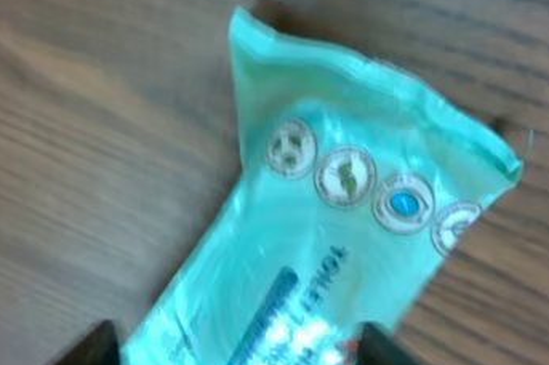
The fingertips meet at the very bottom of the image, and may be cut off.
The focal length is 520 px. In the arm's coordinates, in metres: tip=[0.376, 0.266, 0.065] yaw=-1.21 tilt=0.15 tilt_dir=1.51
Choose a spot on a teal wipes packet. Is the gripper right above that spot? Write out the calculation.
Teal wipes packet: at (376, 170)
Going straight down, the gripper lands at: (268, 193)
Error right in the picture ≈ 0.025 m
Error up in the picture ≈ 0.027 m
Picture right, in the arm's axes = (cos(yaw), sin(yaw)) = (cos(-1.21), sin(-1.21)) = (0.353, -0.936)
Picture up, in the arm's axes = (-sin(yaw), cos(yaw)) = (0.936, 0.353)
Move = error right × picture right + error up × picture up = 0.025 × (0.353, -0.936) + 0.027 × (0.936, 0.353) = (0.034, -0.014) m
New position = tip + move = (0.376, 0.266) + (0.034, -0.014) = (0.410, 0.252) m
Length of the move = √(0.034² + (-0.014)²) = 0.037 m
Lined up (within 0.02 m)? 0.037 ≥ 0.02, so no
